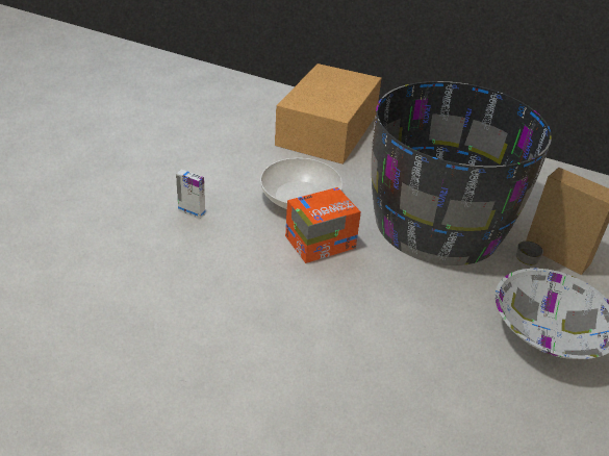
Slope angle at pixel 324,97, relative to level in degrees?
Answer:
roughly 0°
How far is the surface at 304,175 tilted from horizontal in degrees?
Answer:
roughly 38°
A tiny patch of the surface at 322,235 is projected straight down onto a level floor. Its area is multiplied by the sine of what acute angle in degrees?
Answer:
roughly 0°
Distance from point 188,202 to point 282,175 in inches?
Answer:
roughly 6.4 inches
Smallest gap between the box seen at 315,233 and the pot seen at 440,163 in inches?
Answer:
roughly 1.4 inches
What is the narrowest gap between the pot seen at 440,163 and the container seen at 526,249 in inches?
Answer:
roughly 0.8 inches
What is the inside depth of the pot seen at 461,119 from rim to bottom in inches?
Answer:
roughly 6.8 inches
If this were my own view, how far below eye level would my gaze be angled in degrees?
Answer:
roughly 39°
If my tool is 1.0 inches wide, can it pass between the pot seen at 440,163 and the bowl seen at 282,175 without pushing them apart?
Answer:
yes
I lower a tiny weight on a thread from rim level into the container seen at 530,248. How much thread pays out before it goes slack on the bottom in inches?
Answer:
roughly 0.5 inches
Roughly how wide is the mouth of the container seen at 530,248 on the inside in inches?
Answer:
roughly 1.2 inches
